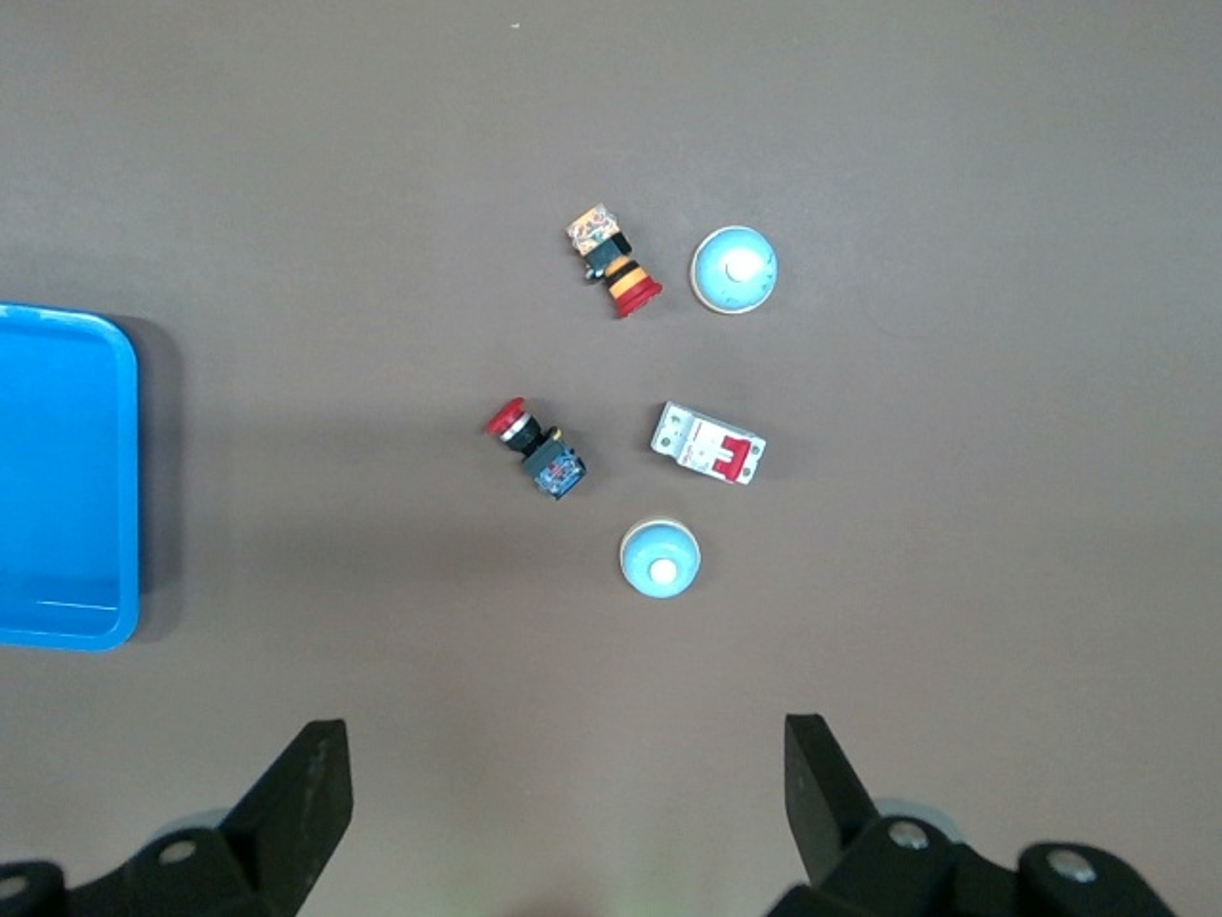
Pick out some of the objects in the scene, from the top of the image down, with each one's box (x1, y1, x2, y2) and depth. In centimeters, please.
- small toy figure: [567, 204, 663, 319], 53.0 cm
- light blue round object: [691, 225, 777, 315], 52.3 cm
- blue plastic tray: [0, 304, 139, 651], 58.6 cm
- small toy figure: [487, 397, 586, 501], 56.0 cm
- small toy figure: [651, 401, 766, 483], 52.2 cm
- light blue round object: [621, 518, 701, 598], 56.7 cm

